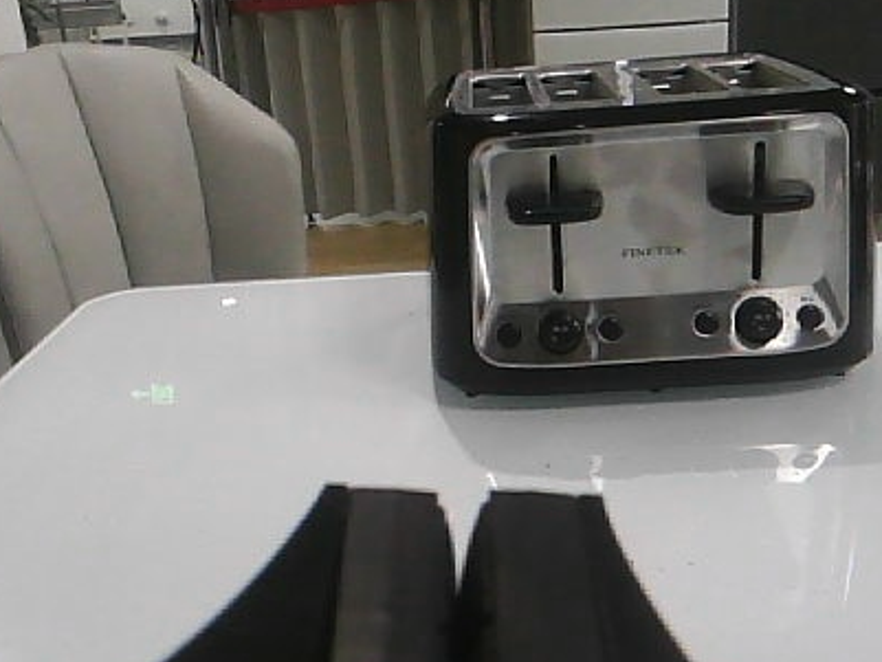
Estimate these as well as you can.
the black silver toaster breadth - 248 mm
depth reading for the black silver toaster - 610 mm
